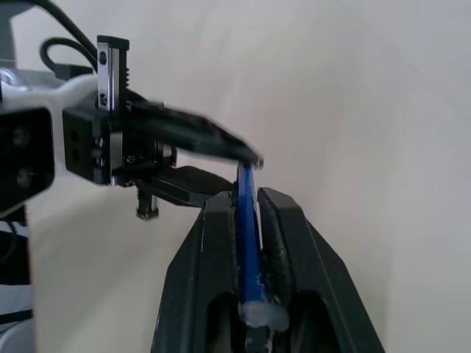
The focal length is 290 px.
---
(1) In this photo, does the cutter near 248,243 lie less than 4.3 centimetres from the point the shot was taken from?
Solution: No
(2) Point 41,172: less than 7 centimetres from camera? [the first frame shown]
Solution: No
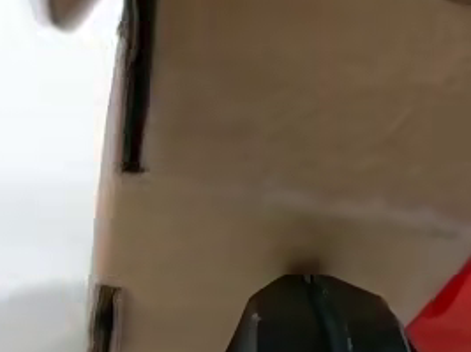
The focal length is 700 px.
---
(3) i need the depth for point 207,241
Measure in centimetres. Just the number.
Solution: 8.8
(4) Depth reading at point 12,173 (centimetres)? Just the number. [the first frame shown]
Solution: 12.4
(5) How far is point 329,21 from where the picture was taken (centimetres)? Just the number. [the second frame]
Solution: 10.1
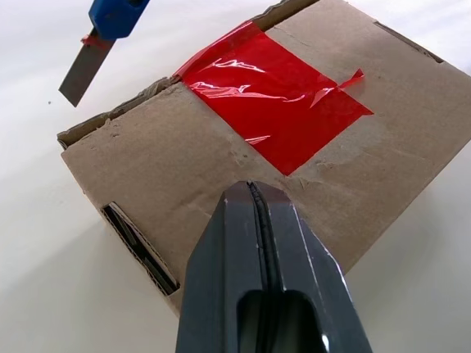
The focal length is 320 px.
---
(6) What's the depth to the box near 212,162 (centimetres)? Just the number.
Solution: 11.4
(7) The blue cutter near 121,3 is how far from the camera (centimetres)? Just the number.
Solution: 9.8
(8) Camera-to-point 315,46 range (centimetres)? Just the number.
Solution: 13.3
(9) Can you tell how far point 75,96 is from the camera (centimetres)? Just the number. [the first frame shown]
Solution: 15.2
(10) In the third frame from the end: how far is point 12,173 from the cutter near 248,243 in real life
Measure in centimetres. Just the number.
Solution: 11.3
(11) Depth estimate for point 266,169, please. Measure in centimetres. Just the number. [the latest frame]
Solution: 11.6
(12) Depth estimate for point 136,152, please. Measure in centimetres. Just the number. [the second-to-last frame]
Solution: 8.0
